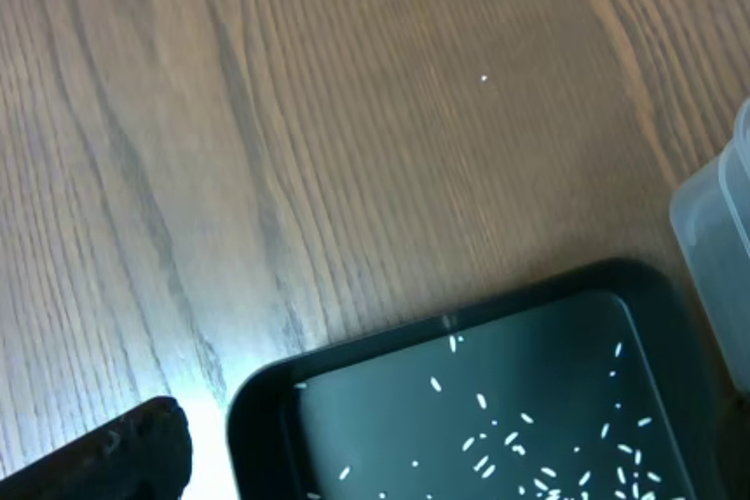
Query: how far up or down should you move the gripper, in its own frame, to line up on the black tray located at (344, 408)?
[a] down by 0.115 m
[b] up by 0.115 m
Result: a
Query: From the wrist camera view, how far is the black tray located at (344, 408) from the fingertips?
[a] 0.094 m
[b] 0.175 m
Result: b
